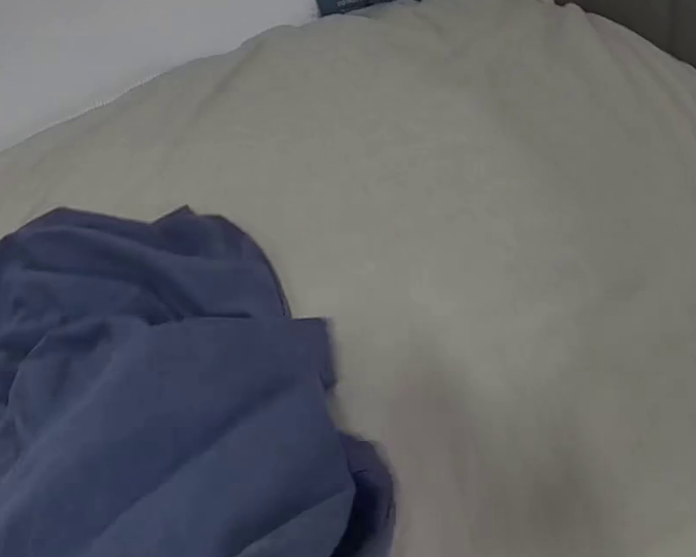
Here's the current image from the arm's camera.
**How far does pixel [336, 57] lie from the point of view of this shot?
[A] 1.085 m
[B] 0.563 m**
B

**Pixel [212, 216] is it farther from camera than pixel [409, 3]?
[A] Yes
[B] No**
B

**Which has more distance from the camera: pixel [374, 179] or pixel [498, 91]?
[A] pixel [498, 91]
[B] pixel [374, 179]**
A

**Give the depth of pixel [341, 279] relative to the camera.
[A] 0.591 m
[B] 0.281 m**
B

**How far from pixel [374, 179] is pixel [212, 216]?
[A] 0.117 m
[B] 0.190 m
[C] 0.072 m**
A

**How far from the camera would you say pixel [515, 423] is?
[A] 0.203 m
[B] 0.111 m**
A

